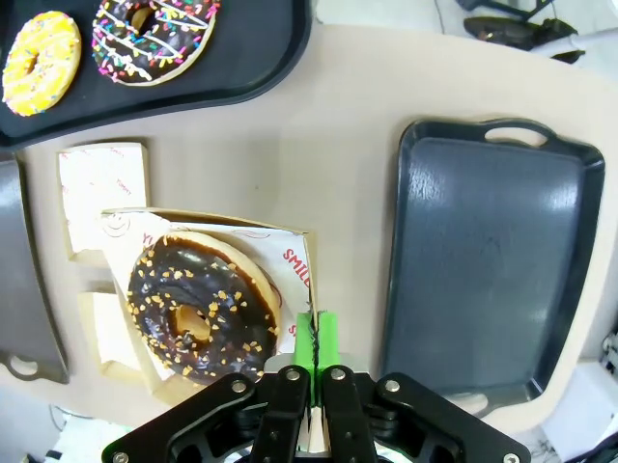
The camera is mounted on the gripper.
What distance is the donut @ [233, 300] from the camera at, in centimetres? About 13.5 centimetres.
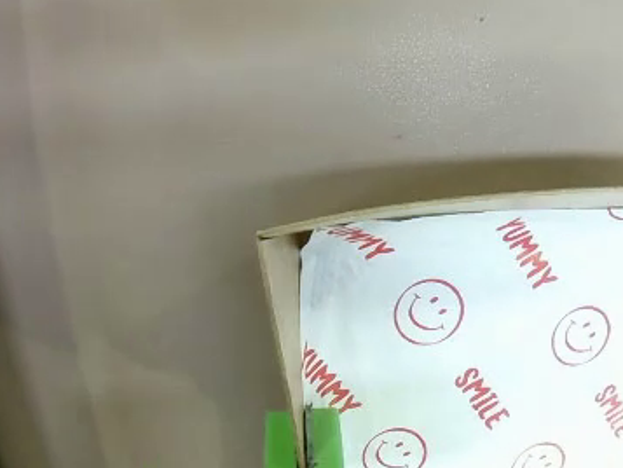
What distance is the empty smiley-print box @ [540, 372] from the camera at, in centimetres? About 16.8 centimetres.
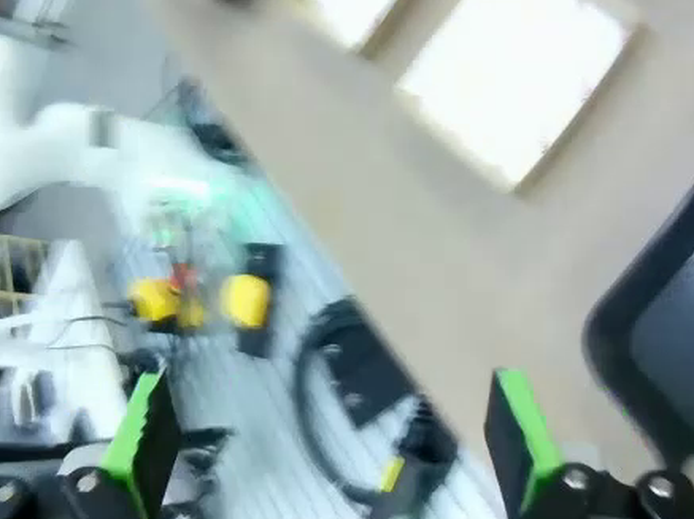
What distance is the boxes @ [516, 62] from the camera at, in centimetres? About 35.3 centimetres.
